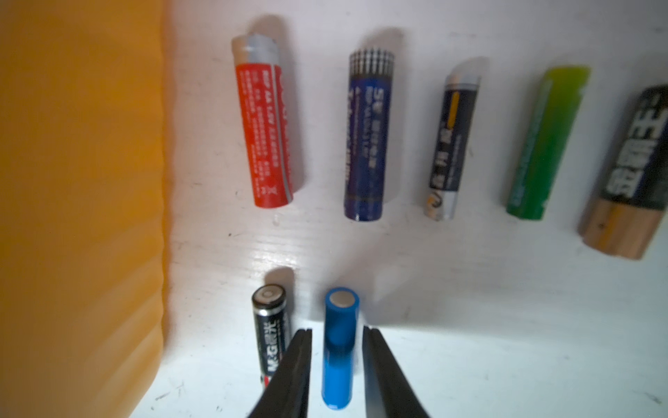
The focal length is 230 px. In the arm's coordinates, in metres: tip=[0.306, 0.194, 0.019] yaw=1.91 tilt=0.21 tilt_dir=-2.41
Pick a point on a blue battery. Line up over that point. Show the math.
Blue battery: pixel (338, 348)
Where the gripper would land: (334, 341)
Error right in the image ≈ 0.001 m
Error up in the image ≈ 0.001 m
Image right, in the arm's axes = (cos(yaw), sin(yaw)) = (cos(1.91), sin(1.91)) = (-0.333, 0.943)
Image up, in the arm's axes = (-sin(yaw), cos(yaw)) = (-0.943, -0.333)
Move = error right × image right + error up × image up = 0.001 × (-0.333, 0.943) + 0.001 × (-0.943, -0.333) = (-0.001, 0.001) m
Target = tip + move = (0.306, 0.194) + (-0.001, 0.001) = (0.305, 0.195) m
Length of the move = √((-0.001)² + 0.001²) = 0.001 m
Lined up already (within 0.02 m)? 0.001 < 0.02, so yes
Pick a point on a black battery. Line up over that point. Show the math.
Black battery: pixel (271, 325)
Where the gripper would land: (334, 341)
Error right in the image ≈ -0.025 m
Error up in the image ≈ 0.009 m
Image right, in the arm's axes = (cos(yaw), sin(yaw)) = (cos(1.91), sin(1.91)) = (-0.333, 0.943)
Image up, in the arm's axes = (-sin(yaw), cos(yaw)) = (-0.943, -0.333)
Move = error right × image right + error up × image up = -0.025 × (-0.333, 0.943) + 0.009 × (-0.943, -0.333) = (0.000, -0.027) m
Target = tip + move = (0.306, 0.194) + (0.000, -0.027) = (0.306, 0.167) m
Length of the move = √(0.000² + (-0.027)²) = 0.027 m
Lined up already (within 0.02 m)? 0.027 ≥ 0.02, so no
